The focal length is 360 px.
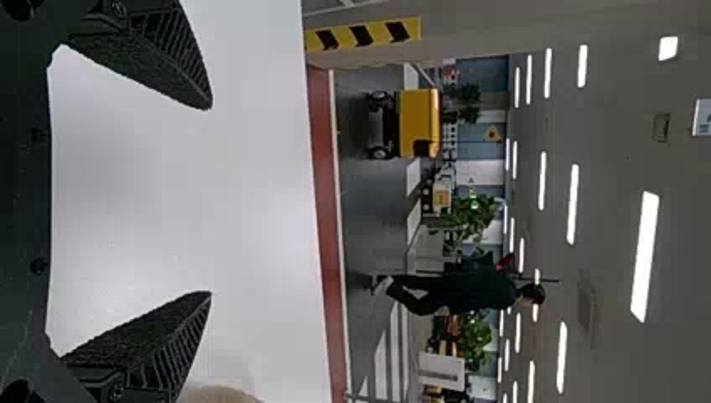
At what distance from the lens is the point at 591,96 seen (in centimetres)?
507.5

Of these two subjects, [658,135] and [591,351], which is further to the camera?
[591,351]

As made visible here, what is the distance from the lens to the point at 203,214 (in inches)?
12.83

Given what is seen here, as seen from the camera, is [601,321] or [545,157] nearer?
[601,321]

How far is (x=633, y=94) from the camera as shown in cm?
375.4

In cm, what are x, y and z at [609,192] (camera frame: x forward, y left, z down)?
(435.0, -306.8, -9.3)

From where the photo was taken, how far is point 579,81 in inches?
214.93

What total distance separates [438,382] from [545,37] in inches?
262.49

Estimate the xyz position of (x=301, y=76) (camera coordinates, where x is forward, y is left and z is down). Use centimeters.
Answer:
(50.5, 7.6, -17.2)

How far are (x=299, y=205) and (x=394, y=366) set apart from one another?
18.976 feet

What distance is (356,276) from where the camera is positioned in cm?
368.0

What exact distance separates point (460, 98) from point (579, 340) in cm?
898.5

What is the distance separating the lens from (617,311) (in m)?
4.061

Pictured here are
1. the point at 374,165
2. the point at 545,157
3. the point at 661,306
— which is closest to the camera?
the point at 661,306

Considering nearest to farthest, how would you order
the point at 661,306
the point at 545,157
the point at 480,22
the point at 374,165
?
the point at 480,22, the point at 661,306, the point at 374,165, the point at 545,157

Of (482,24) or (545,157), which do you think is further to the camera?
(545,157)

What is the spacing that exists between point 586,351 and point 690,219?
307.8 cm

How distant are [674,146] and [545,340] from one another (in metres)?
5.791

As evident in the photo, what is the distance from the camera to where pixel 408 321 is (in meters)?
6.808

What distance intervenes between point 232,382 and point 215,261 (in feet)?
0.443

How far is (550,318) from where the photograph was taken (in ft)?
23.391

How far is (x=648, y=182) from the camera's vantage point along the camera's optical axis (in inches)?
134.53

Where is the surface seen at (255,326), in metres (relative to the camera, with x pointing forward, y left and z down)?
(0.410, 0.113, 0.143)
